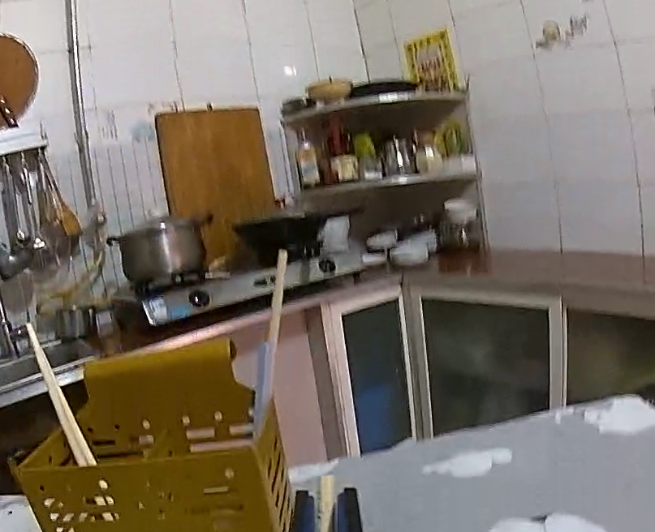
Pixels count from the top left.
Depth to the point at (20, 24), please. No need to be exact. Spell it out.
One hundred thirty-six centimetres
Of the point at (529, 382) and the point at (523, 146), which sits deeper in the scene?
The point at (523, 146)
What's the depth to the point at (140, 479)? No need to be exact. Spell it out.
Twenty-three centimetres
The point at (231, 109) closer than the point at (587, 398)? Return a boolean.
False
What's the depth of the point at (292, 380) in this frame? No need to be exact. Spell it out.
One hundred forty centimetres
